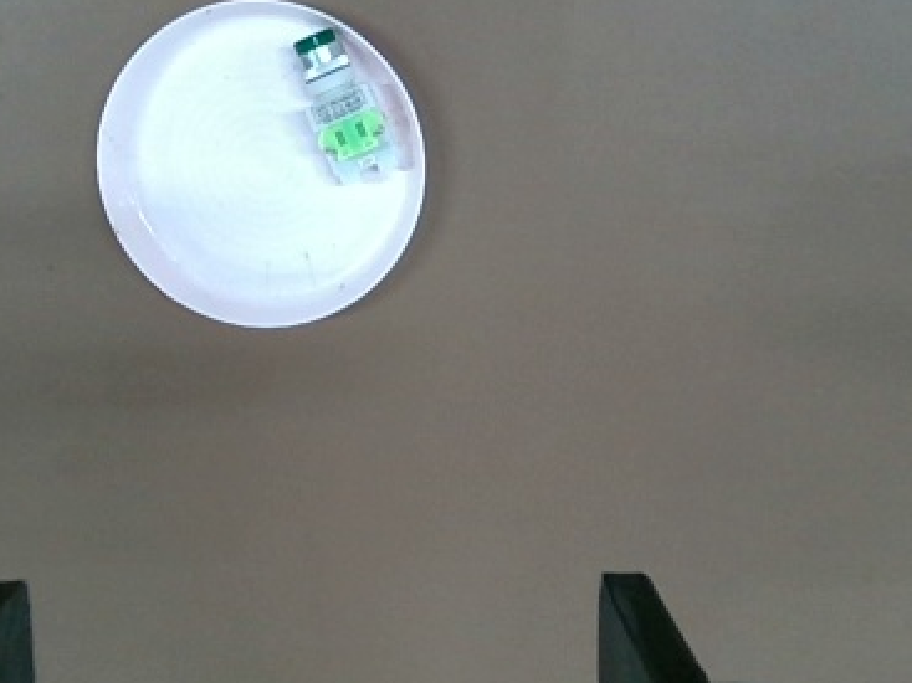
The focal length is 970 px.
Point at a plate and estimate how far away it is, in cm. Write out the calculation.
Position in the image: (229, 209)
Edges: (98, 163), (423, 163)
Span in the image = 423 - 98 = 325 px
Actual span ≈ 18.4 cm
Distance = focal length · actual span / span in the image = 970 · 18.4 / 325 = 54.9 cm
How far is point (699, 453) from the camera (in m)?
0.571
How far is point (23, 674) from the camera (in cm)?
14.5
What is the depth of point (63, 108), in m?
0.554
